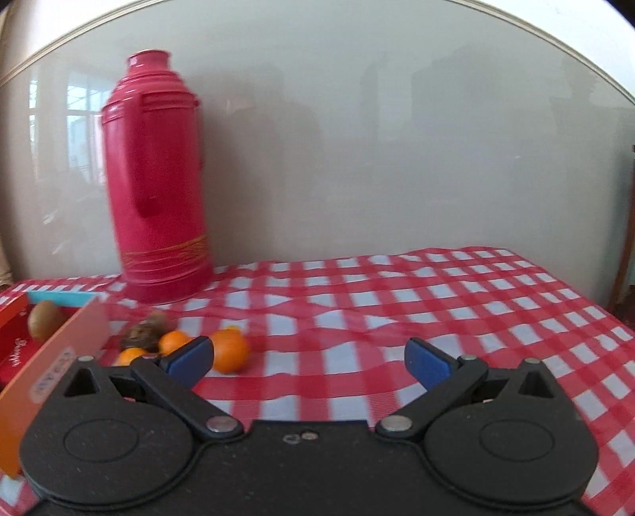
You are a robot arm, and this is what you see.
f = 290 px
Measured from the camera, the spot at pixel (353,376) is 0.244 meters away.
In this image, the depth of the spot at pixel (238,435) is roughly 0.054 meters.
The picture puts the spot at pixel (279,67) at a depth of 0.404 meters.
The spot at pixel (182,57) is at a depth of 0.379 meters.
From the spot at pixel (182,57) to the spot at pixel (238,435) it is 0.554 meters.
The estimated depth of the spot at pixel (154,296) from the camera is 0.364 meters.
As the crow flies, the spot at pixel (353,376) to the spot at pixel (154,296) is 0.282 meters.
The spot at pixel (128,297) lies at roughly 0.378 meters from the camera.
